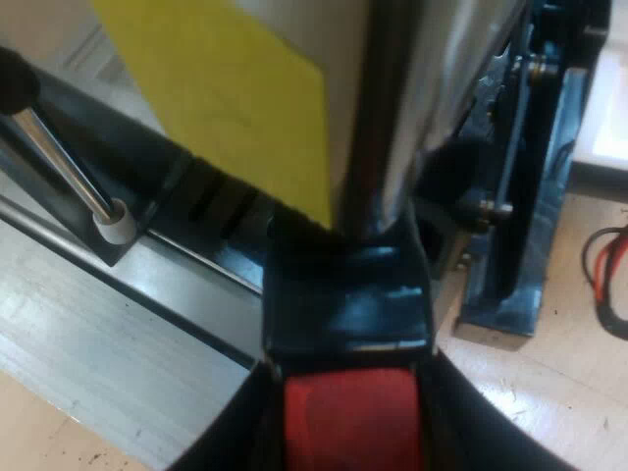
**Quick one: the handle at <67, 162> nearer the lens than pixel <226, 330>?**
Yes

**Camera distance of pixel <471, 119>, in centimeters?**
Depth: 17.4 cm.

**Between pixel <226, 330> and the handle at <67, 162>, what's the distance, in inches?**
Best guess: 3.9 in.

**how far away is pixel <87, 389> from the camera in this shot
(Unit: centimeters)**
Close to 24.1 cm.

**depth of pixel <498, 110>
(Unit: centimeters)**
Close to 17.6 cm.

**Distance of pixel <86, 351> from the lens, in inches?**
Depth: 9.7 in.

